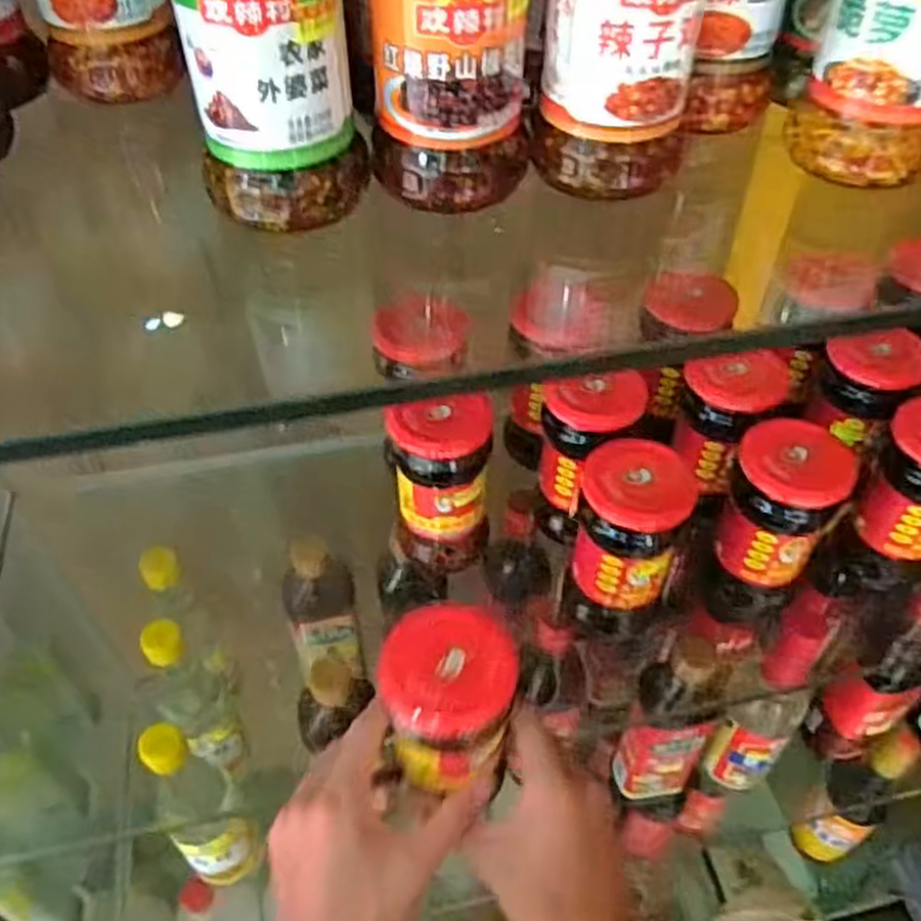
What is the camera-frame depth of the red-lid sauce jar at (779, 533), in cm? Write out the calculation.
Opposite edges: (808, 422), (753, 626)
Real size across the view ≈ 13.4 cm
Size in the image = √((808 - 753)² + (626 - 422)²) = 211 px
Focal length ≈ 810 px
Depth = focal length × real size / size in the image = 810 × 13.4 / 211 = 51.4 cm
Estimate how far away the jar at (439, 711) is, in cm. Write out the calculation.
Opposite edges: (441, 601), (441, 797)
Real size across the view ≈ 10.1 cm
Size in the image = 797 - 601 = 196 px
Depth = focal length × real size / size in the image = 810 × 10.1 / 196 = 41.7 cm
